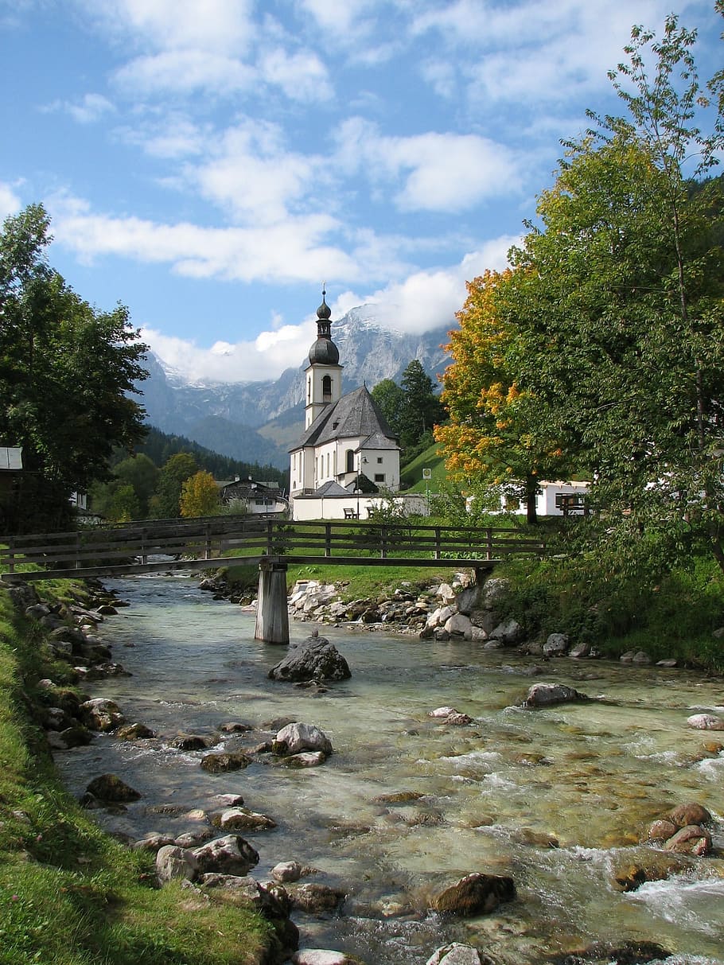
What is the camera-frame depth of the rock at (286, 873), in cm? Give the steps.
Edge pixels: (270, 874), (303, 870)
True size across the line of sight: about 32.9 cm
Size in the image = sqrt((303 - 270)^2 + (874 - 870)^2) = 33 px
Focal length: about 750 px
Depth = focal length * true size / size in the image = 750 * 32.9 / 33 = 747.7 cm
